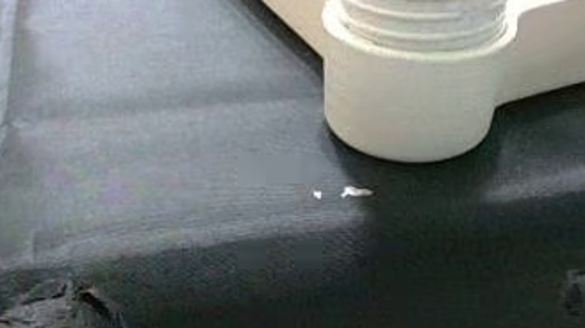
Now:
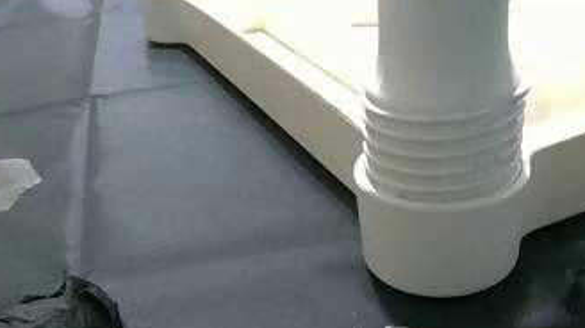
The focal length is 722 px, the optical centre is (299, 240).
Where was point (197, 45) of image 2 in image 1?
out of view
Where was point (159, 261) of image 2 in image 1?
[98, 107]
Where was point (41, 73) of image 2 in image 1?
out of view
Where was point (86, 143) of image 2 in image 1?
out of view
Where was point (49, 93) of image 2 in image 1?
out of view
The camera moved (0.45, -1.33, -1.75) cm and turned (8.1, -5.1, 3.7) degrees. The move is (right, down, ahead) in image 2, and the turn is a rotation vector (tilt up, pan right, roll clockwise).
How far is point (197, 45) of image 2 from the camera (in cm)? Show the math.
Match in image 1: out of view, so can't triangulate
Depth by eye ≈ 45.2 cm
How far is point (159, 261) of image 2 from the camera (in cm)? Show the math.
Match in image 1: (98, 107)
Lens distortion: small
Without the rotation = (98, 107) rotated by (-8.1, 5.1, -3.7) degrees = (164, 223)
Shift in y = 223 − 261 = -38 px
Pixels from centre = 223 − 240 = -17 px
Depth = (focal length × move down − pixels from centre × move ahead) ÷ shift = (722 × (-1.33) − (-17) × (-1.75)) ÷ (-38) = (-960.26 − 29.75) ÷ (-38) = -990.01 ÷ (-38) = 26.1 cm
